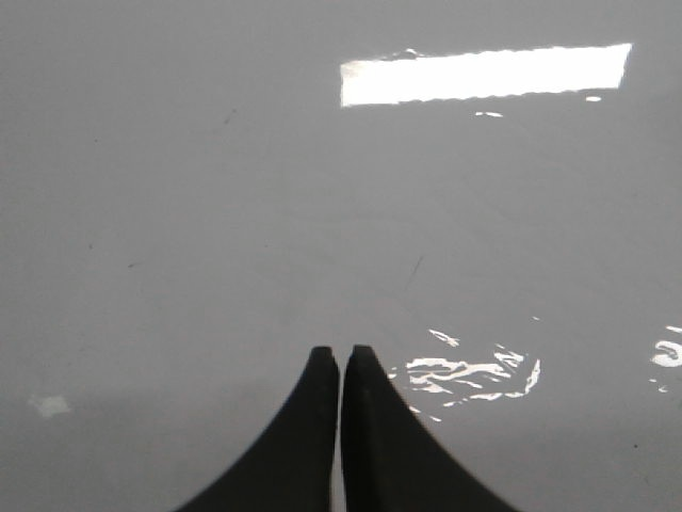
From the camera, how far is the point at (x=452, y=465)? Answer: about 7.3 cm
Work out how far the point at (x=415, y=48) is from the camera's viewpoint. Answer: about 24.5 cm
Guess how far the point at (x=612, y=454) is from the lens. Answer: about 19.9 cm
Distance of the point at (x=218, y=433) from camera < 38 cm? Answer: yes
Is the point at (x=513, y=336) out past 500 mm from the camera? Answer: no
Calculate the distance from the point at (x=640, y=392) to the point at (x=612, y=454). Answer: about 2.7 cm
